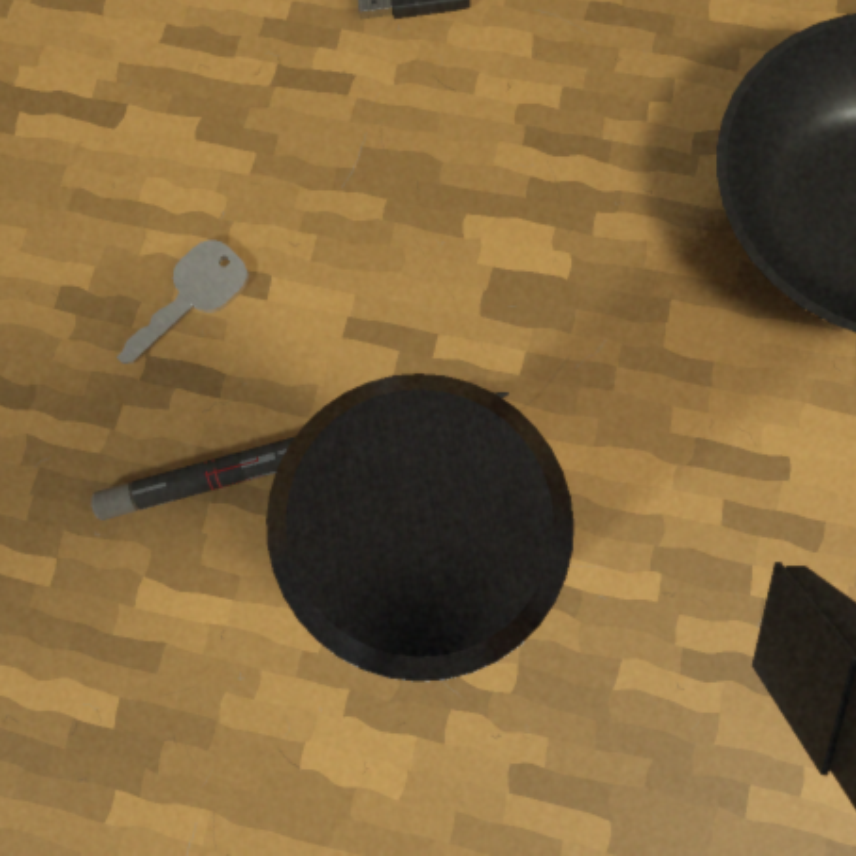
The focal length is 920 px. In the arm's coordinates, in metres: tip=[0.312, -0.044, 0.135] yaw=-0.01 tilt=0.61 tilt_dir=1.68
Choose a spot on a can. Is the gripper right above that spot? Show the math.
Can: at (419, 526)
Where the gripper would land if lowered straight down: (362, 609)
Gap right in the picture ≈ 0.009 m
Gap up in the picture ≈ 0.013 m
Picture right, in the arm's axes = (cos(yaw), sin(yaw)) = (cos(-0.01), sin(-0.01)) = (1.000, -0.010)
Picture up, in the arm's axes = (-sin(yaw), cos(yaw)) = (0.010, 1.000)
Move = gap right × picture right + gap up × picture up = 0.009 × (1.000, -0.010) + 0.013 × (0.010, 1.000) = (0.009, 0.013) m
Target = tip + move = (0.312, -0.044) + (0.009, 0.013) = (0.321, -0.031) m
Length of the move = √(0.009² + 0.013²) = 0.016 m
Lined up (within 0.02 m)? 0.016 < 0.02, so yes
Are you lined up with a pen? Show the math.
Pen: at (191, 479)
Where the gripper would land if lowered straight down: (362, 609)
Gap right in the picture ≈ -0.062 m
Gap up in the picture ≈ 0.040 m
Picture right, in the arm's axes = (cos(yaw), sin(yaw)) = (cos(-0.01), sin(-0.01)) = (1.000, -0.010)
Picture up, in the arm's axes = (-sin(yaw), cos(yaw)) = (0.010, 1.000)
Move = gap right × picture right + gap up × picture up = -0.062 × (1.000, -0.010) + 0.040 × (0.010, 1.000) = (-0.062, 0.041) m
Target = tip + move = (0.312, -0.044) + (-0.062, 0.041) = (0.250, -0.003) m
Length of the move = √((-0.062)² + 0.041²) = 0.074 m
Lined up (within 0.02 m)? 0.074 ≥ 0.02, so no
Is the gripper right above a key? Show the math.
Key: at (195, 291)
Where the gripper would land if lowered straight down: (362, 609)
Gap right in the picture ≈ -0.067 m
Gap up in the picture ≈ 0.105 m
Picture right, in the arm's axes = (cos(yaw), sin(yaw)) = (cos(-0.01), sin(-0.01)) = (1.000, -0.010)
Picture up, in the arm's axes = (-sin(yaw), cos(yaw)) = (0.010, 1.000)
Move = gap right × picture right + gap up × picture up = -0.067 × (1.000, -0.010) + 0.105 × (0.010, 1.000) = (-0.066, 0.106) m
Target = tip + move = (0.312, -0.044) + (-0.066, 0.106) = (0.246, 0.062) m
Length of the move = √((-0.066)² + 0.106²) = 0.125 m
Lined up (within 0.02 m)? 0.125 ≥ 0.02, so no
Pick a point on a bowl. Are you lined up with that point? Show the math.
Bowl: at (851, 172)
Where the gripper would land if lowered straight down: (362, 609)
Gap right in the picture ≈ 0.149 m
Gap up in the picture ≈ 0.147 m
Picture right, in the arm's axes = (cos(yaw), sin(yaw)) = (cos(-0.01), sin(-0.01)) = (1.000, -0.010)
Picture up, in the arm's axes = (-sin(yaw), cos(yaw)) = (0.010, 1.000)
Move = gap right × picture right + gap up × picture up = 0.149 × (1.000, -0.010) + 0.147 × (0.010, 1.000) = (0.150, 0.146) m
Target = tip + move = (0.312, -0.044) + (0.150, 0.146) = (0.462, 0.102) m
Length of the move = √(0.150² + 0.146²) = 0.209 m
Lined up (within 0.02 m)? 0.209 ≥ 0.02, so no
